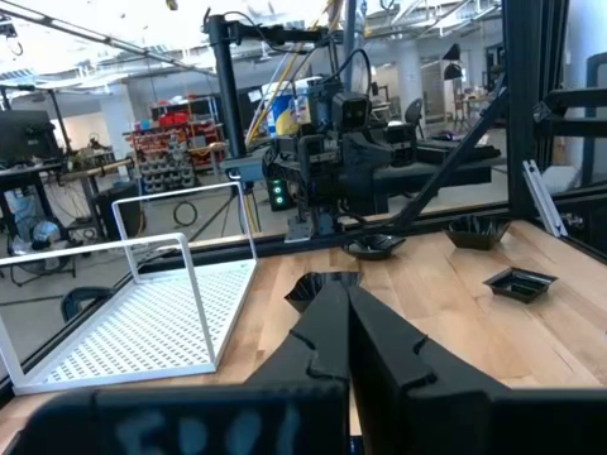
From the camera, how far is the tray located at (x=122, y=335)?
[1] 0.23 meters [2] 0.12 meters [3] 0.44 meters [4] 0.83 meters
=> 3
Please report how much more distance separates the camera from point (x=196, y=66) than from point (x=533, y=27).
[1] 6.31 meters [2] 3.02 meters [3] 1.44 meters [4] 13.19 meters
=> 2
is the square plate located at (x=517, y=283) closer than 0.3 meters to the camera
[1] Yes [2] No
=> 2
